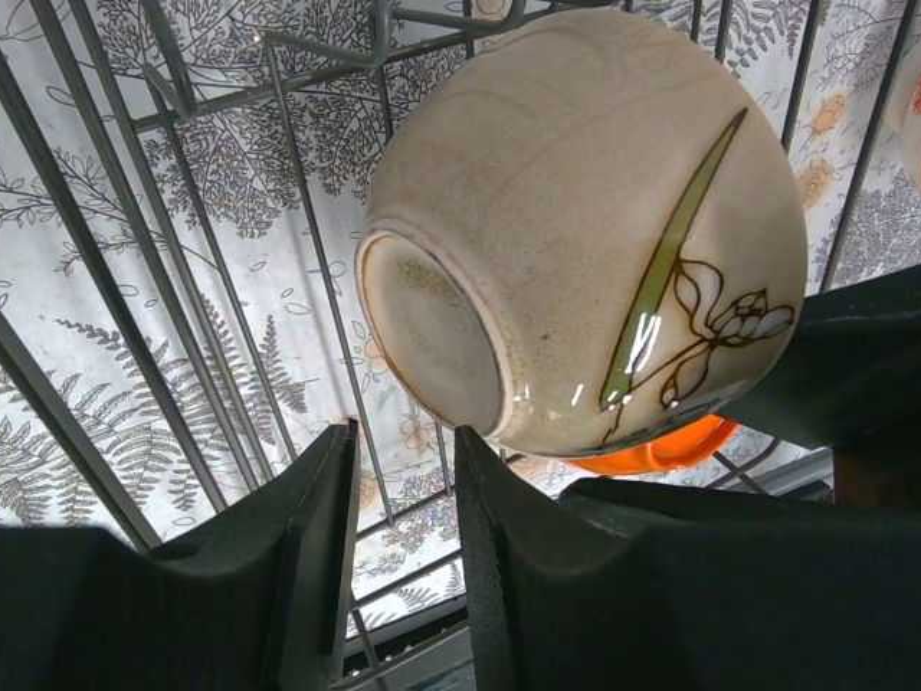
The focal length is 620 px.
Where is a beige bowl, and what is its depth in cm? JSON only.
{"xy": [584, 245], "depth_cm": 11.7}
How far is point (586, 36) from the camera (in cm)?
13.1
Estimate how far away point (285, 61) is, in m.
0.186
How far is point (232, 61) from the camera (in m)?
0.180
